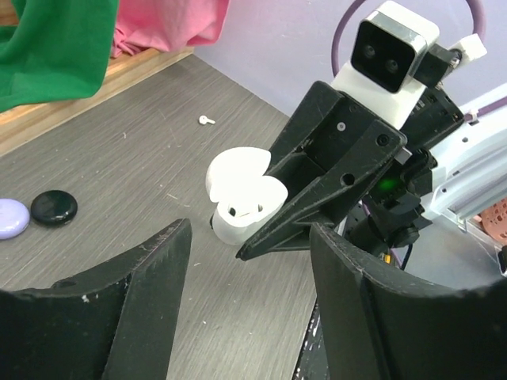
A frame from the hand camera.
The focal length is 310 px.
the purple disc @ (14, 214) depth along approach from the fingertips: 11.7 centimeters
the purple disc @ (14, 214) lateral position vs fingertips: 26.8 centimeters to the left
